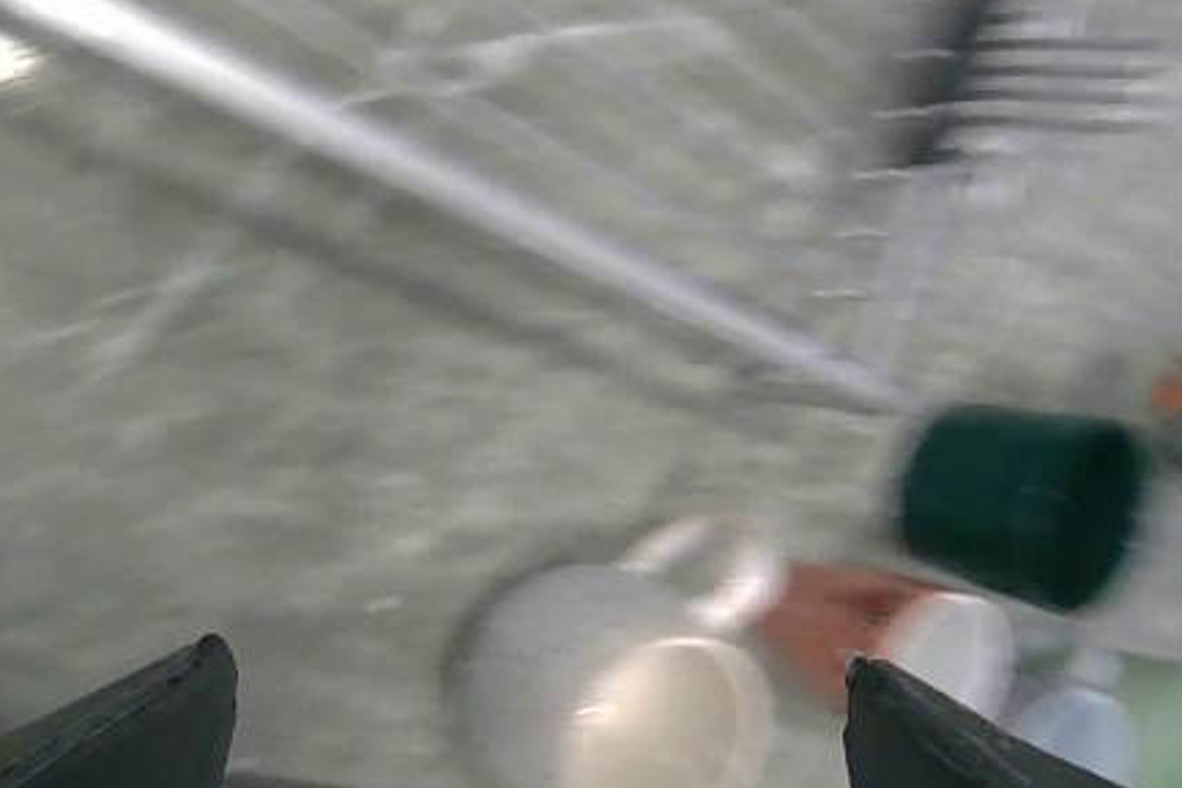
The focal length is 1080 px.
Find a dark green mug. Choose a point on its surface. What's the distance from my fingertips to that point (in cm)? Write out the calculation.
Where the fingertips would meet: at (536, 673), depth ≈ 14.9 cm
Dark green mug: at (1016, 499), depth ≈ 45.0 cm
Forward = object depth − fingertip depth = 45.0 − 14.9 = 30.1 cm
Right of the fingertips ≈ 19.0 cm
Down from the fingertips ≈ -3.7 cm
Distance = √(forward² + right² + down²) = √(30.1² + 19.0² + (-3.7)²) = 35.8 cm
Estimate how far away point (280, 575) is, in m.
0.361
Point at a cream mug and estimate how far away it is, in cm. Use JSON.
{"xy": [616, 710], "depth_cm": 35.2}
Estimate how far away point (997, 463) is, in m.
0.464
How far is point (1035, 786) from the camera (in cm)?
9.5
